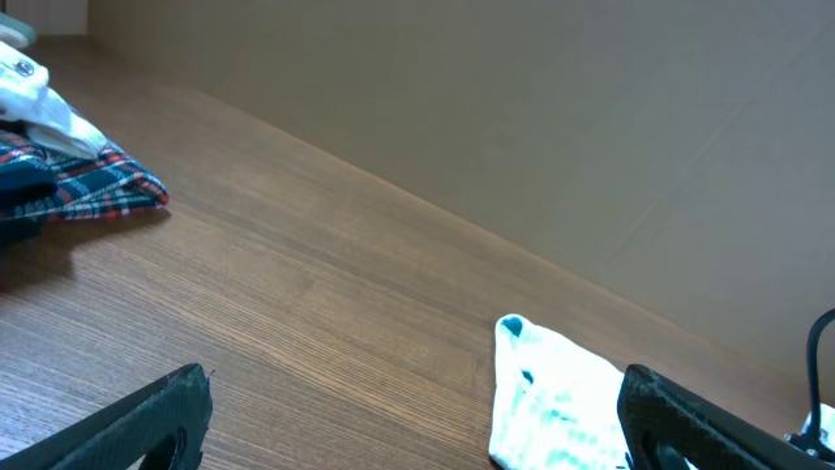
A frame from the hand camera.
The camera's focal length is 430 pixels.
gripper line to the cloth near <557, 431>, vertical (wrist cam):
Down by 23.1 cm
fingertips to the cloth near <557, 431> along approach axis:
17.6 cm
distance from fingertips to the plaid garment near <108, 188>:
32.9 cm
required lateral move for the cloth near <557, 431>:
Right
